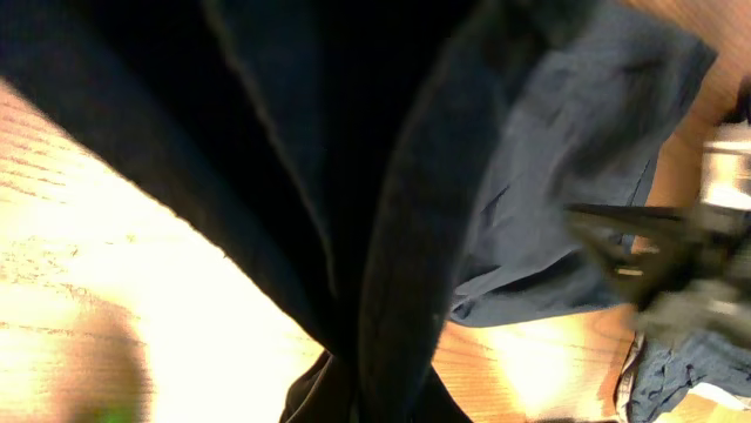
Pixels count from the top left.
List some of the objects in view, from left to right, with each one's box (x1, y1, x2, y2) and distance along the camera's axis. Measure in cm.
- dark denim cloth: [0, 0, 713, 421]; 25.9 cm
- dark denim cloth: [628, 333, 751, 423]; 53.2 cm

